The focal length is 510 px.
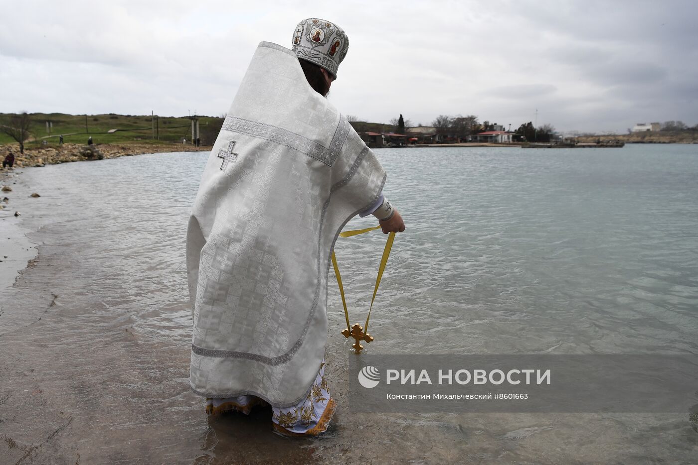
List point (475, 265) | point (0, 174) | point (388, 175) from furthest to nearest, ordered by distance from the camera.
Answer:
point (388, 175)
point (0, 174)
point (475, 265)

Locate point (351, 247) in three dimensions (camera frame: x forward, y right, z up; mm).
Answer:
(8742, 38, -261)

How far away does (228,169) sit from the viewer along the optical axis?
2.38 metres

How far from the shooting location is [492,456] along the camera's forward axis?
277 centimetres

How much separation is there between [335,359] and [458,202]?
552 inches

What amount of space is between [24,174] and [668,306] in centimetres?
2546

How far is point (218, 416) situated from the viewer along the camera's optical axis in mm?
2824

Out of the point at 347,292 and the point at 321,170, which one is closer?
the point at 321,170

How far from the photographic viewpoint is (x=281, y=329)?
2416 millimetres

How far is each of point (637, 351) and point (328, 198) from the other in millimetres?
3675

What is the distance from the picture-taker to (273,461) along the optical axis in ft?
8.13

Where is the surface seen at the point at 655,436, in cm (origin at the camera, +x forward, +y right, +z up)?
(319, 192, -128)

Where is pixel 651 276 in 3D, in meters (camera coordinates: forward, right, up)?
(7.49, 4.45, -0.64)

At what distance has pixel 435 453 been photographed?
2738mm

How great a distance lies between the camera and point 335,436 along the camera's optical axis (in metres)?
2.76

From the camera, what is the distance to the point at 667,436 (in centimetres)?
319

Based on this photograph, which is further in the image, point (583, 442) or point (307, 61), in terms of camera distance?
point (583, 442)

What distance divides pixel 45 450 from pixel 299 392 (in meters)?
1.28

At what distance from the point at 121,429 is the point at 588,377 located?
3361 mm

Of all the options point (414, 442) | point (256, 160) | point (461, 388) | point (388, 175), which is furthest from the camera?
point (388, 175)

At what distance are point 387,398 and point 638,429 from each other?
162cm

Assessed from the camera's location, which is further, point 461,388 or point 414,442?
point 461,388

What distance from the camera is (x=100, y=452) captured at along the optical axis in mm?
2510
